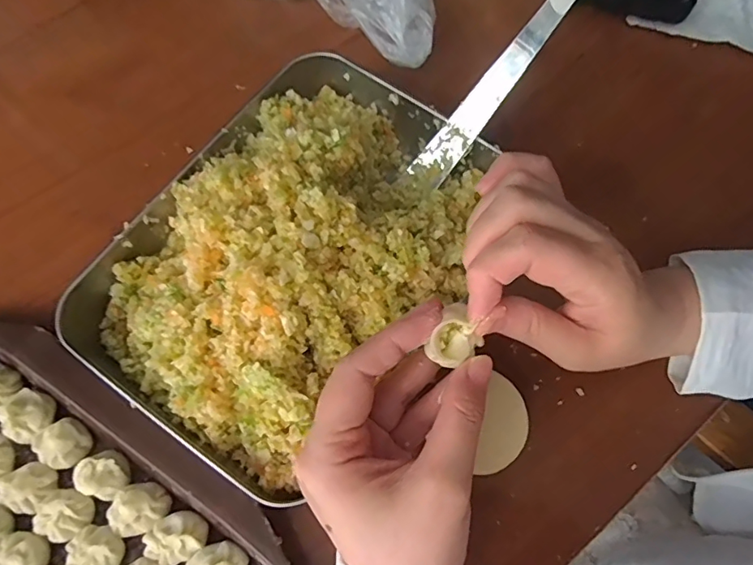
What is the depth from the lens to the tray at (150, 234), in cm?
31.5
